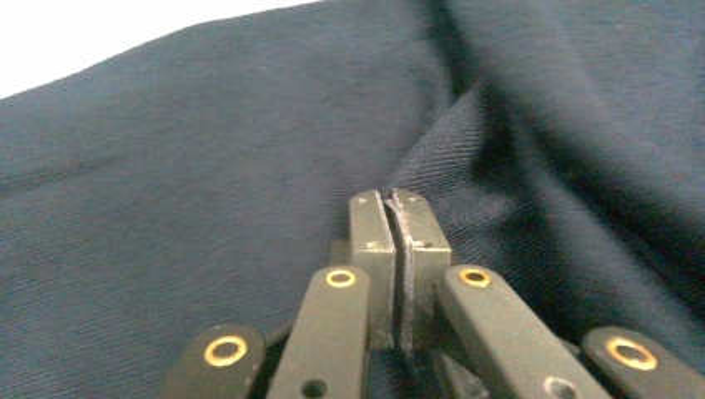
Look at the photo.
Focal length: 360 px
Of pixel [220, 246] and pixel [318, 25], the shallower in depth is pixel [220, 246].
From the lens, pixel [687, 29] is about 17.5 cm away.
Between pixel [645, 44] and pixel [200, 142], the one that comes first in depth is pixel [200, 142].
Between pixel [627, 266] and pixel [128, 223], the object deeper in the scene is pixel [128, 223].
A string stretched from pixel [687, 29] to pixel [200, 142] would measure 23.4 cm.
